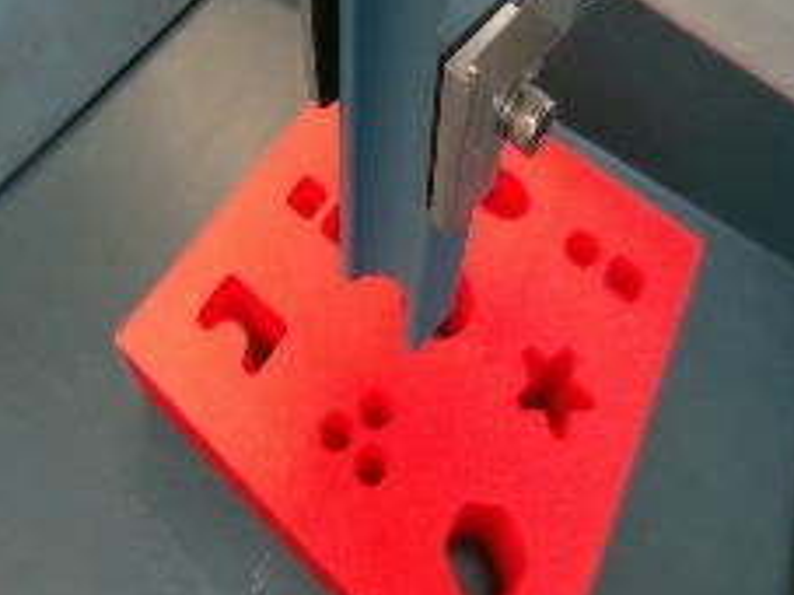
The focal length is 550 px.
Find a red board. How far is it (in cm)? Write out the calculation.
Position in the image: (508, 446)
Edge pixels: (298, 552), (609, 179)
Span in the image = √((609 − 298)² + (552 − 179)²) = 486 px
True span ≈ 23.6 cm
Distance = focal length × true span ÷ span in the image = 550 × 23.6 ÷ 486 = 26.7 cm
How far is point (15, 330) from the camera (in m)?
0.325
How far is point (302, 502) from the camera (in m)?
0.242
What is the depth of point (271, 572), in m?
0.274
